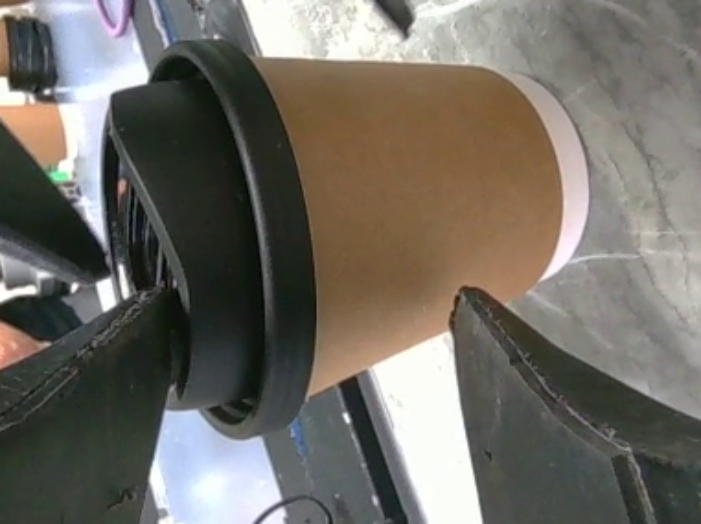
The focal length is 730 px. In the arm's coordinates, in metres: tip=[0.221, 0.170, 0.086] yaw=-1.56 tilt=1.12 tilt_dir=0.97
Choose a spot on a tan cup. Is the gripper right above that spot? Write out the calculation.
Tan cup: at (444, 181)
Where the gripper would land: (522, 251)
Gap right in the picture ≈ 0.005 m (measured in the arm's xy plane; from this camera angle, the point appears left of the landing spot)
Gap up in the picture ≈ 0.024 m
Picture right, in the arm's axes = (cos(yaw), sin(yaw)) = (cos(-1.56), sin(-1.56)) = (0.011, -1.000)
Picture up, in the arm's axes = (-sin(yaw), cos(yaw)) = (1.000, 0.011)
Move = gap right · picture right + gap up · picture up = 0.005 · (0.011, -1.000) + 0.024 · (1.000, 0.011) = (0.024, -0.005) m
Target = tip + move = (0.221, 0.170) + (0.024, -0.005) = (0.245, 0.165) m
Distance to move = √(0.024² + (-0.005)²) = 0.025 m
Lined up (within 0.02 m)? 0.025 ≥ 0.02, so no
